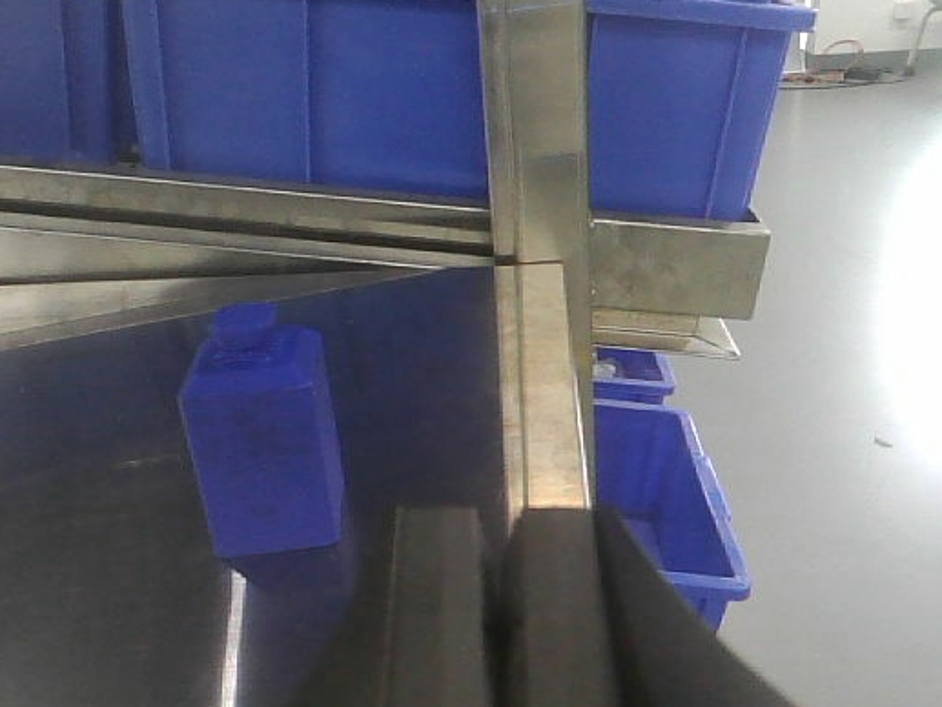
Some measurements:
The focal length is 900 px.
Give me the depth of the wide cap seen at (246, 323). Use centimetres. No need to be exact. About 33 centimetres.
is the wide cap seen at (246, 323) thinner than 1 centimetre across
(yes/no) No.
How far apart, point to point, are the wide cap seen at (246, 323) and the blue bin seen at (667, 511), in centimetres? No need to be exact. About 99 centimetres.
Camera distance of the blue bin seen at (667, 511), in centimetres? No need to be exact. About 123 centimetres.
